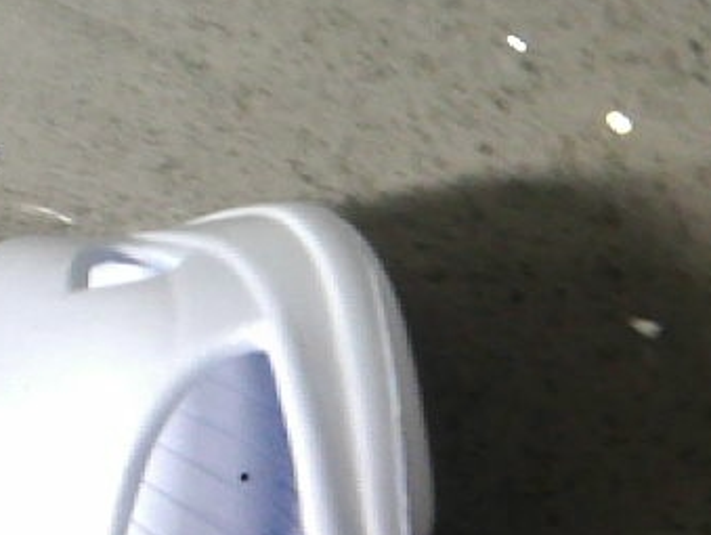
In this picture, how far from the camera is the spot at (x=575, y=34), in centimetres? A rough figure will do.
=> 19 centimetres.
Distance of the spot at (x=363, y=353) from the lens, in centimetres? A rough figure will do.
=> 11 centimetres.
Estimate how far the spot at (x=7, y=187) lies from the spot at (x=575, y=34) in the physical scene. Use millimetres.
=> 304 millimetres.
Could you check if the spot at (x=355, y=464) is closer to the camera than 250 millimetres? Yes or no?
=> Yes.
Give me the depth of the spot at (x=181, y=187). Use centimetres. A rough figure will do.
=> 31 centimetres.
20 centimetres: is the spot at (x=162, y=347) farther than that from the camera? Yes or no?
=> No.
